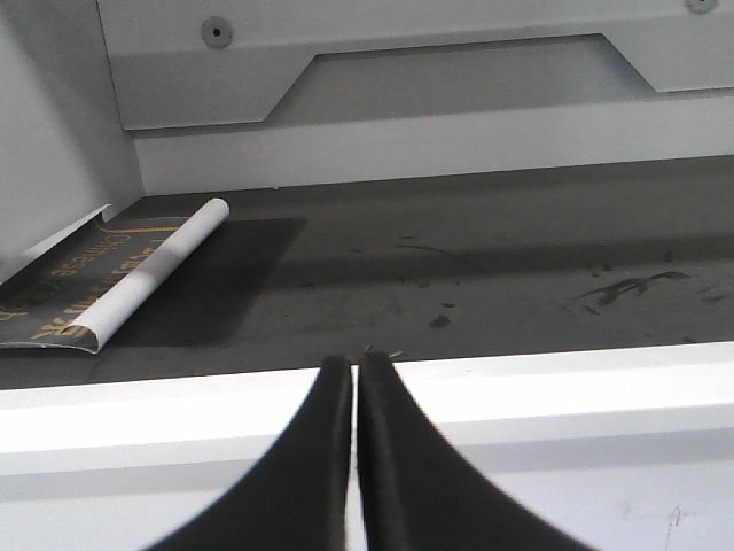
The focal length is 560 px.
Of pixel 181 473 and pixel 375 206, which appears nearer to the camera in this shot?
pixel 181 473

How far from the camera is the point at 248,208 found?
3.154 feet

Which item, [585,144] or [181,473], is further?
[585,144]

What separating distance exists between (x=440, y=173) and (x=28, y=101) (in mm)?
694

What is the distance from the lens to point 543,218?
0.78 meters

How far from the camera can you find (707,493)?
385 millimetres

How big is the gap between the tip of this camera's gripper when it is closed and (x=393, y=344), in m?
0.36

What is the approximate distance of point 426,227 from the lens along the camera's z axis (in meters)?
0.79

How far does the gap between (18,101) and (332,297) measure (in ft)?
1.59

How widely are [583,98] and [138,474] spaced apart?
98.2cm

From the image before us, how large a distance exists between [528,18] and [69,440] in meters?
0.95

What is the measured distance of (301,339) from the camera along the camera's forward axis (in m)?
0.50

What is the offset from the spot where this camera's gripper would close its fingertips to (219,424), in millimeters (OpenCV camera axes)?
(-86, 82, 243)

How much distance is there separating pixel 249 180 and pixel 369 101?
278 millimetres

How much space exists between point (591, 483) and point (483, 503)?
14.46 inches

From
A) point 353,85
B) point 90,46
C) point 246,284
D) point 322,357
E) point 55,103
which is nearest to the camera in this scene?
point 322,357

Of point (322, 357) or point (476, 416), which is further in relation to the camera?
point (322, 357)

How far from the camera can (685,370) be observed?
0.38 meters

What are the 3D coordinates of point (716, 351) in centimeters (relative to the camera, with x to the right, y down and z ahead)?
(25.1, 7.1, 39.4)

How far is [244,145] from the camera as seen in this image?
3.536ft

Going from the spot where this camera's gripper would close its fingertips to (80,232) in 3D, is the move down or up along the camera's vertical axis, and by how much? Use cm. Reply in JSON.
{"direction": "up", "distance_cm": 5.4}

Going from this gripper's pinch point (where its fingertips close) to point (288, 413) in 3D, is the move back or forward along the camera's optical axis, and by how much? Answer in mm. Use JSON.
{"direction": "forward", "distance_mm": 246}

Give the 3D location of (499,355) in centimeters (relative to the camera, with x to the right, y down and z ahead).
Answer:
(11.5, 8.4, 44.9)

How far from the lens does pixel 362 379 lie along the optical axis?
0.10 m

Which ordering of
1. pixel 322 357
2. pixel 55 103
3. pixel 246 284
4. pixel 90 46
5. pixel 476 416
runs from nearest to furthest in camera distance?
pixel 476 416, pixel 322 357, pixel 246 284, pixel 55 103, pixel 90 46

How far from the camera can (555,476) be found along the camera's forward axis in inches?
14.87

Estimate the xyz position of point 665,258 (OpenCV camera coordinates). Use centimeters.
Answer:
(33.4, 1.0, 61.1)
